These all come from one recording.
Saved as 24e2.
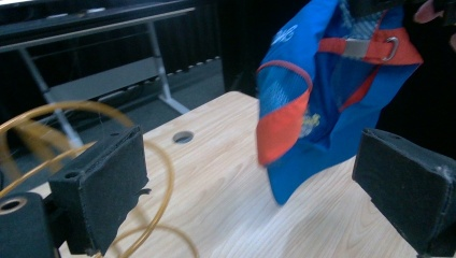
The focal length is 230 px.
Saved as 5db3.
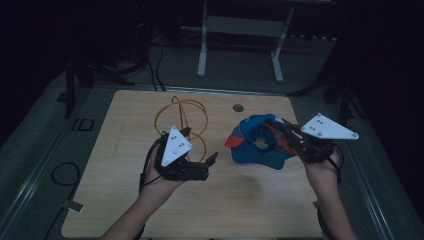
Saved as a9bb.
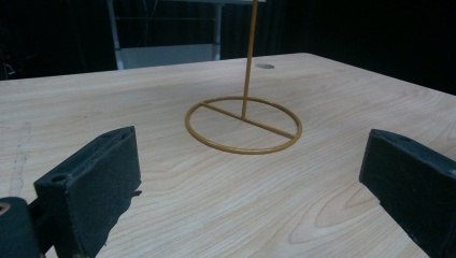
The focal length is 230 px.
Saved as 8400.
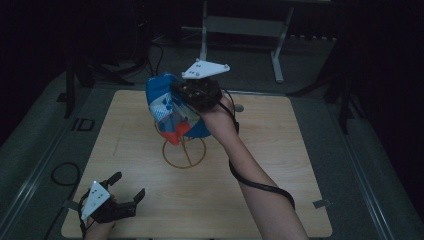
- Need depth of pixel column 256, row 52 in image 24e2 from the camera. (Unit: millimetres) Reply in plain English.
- Pixel column 256, row 52 in image 24e2 has a depth from the camera of 1537 mm.
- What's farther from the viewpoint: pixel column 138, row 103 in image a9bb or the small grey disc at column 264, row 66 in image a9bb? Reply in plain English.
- Depth comparison of pixel column 138, row 103 in image a9bb and the small grey disc at column 264, row 66 in image a9bb: the farther is the small grey disc at column 264, row 66 in image a9bb.
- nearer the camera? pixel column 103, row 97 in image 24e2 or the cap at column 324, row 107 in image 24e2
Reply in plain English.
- The nearer to the camera, of pixel column 103, row 97 in image 24e2 and the cap at column 324, row 107 in image 24e2, is the cap at column 324, row 107 in image 24e2.
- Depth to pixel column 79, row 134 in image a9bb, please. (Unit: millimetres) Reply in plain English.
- Judging by eye, pixel column 79, row 134 in image a9bb is 278 mm from the camera.
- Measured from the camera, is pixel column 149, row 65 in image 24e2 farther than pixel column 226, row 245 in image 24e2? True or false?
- true
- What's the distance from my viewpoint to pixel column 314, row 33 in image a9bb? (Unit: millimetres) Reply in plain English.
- The z-distance from the camera to pixel column 314, row 33 in image a9bb is 1529 mm.
